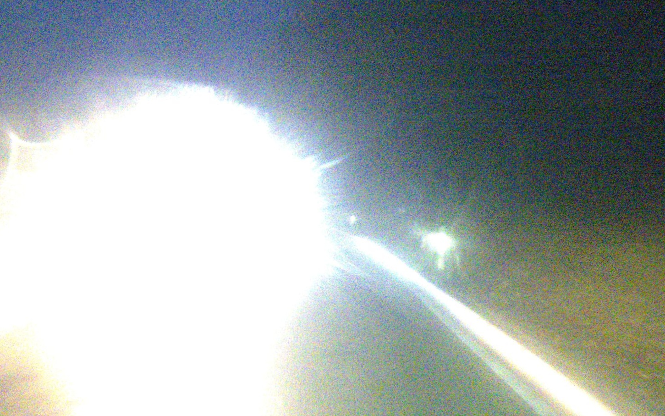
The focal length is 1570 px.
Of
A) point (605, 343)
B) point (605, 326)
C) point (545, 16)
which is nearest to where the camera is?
point (605, 343)

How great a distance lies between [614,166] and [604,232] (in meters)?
11.0

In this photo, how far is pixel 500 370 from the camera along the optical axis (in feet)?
47.4

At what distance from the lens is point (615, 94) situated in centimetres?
3798

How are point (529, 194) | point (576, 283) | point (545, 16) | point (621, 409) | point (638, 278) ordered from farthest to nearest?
point (545, 16)
point (529, 194)
point (576, 283)
point (638, 278)
point (621, 409)

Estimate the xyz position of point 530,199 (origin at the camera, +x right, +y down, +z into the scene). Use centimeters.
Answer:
(529, -23, 4192)

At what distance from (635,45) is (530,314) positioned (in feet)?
47.1

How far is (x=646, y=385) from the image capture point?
1192 centimetres

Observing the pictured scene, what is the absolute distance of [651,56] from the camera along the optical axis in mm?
32574

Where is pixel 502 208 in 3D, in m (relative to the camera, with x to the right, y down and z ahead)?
(4.90, 0.02, 45.24)

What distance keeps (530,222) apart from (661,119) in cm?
409

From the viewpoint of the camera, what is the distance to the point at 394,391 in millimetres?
12702

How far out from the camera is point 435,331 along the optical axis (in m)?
18.5

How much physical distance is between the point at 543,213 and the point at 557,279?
11974 mm

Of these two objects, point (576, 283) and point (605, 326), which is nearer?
point (605, 326)

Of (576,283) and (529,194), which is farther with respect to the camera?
(529,194)

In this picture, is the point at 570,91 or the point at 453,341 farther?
the point at 570,91

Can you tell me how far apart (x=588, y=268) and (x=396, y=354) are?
26.2ft

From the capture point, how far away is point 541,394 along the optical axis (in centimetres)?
1268

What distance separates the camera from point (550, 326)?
58.0ft

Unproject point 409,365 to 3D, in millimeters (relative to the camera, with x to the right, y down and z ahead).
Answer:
(726, 1463, 14700)

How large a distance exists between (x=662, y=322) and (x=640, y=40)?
57.7 feet

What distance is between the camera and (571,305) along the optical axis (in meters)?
20.7
